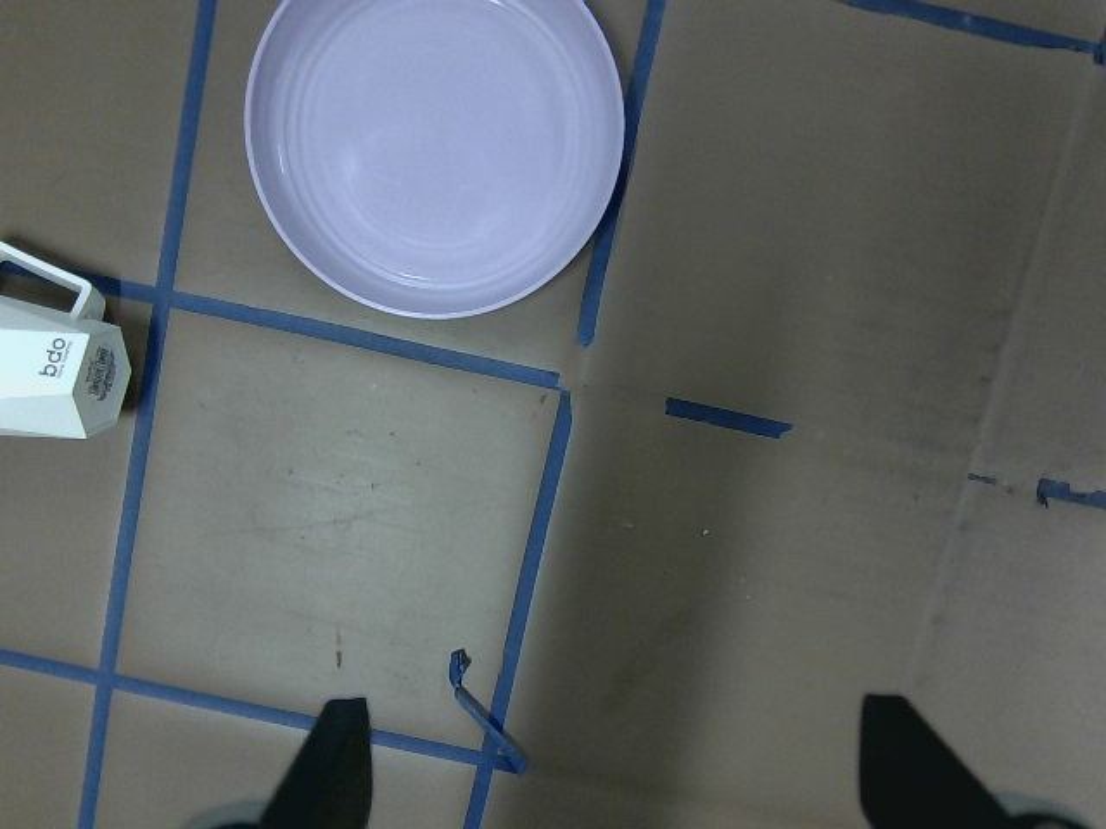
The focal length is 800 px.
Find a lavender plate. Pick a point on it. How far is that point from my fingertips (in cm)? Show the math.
Where the fingertips would meet: pixel (619, 704), depth ≈ 16.0 cm
Lavender plate: pixel (434, 152), depth ≈ 44.1 cm
Ahead = object depth - fingertip depth = 44.1 - 16.0 = 28.1 cm
Right of the fingertips ≈ -8.1 cm
Down from the fingertips ≈ -20.2 cm
Total distance = √(ahead² + right² + down²) = √(28.1² + (-8.1)² + (-20.2)²) = 35.5 cm
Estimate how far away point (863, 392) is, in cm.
46.2
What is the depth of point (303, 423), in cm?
46.9
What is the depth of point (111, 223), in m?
0.454
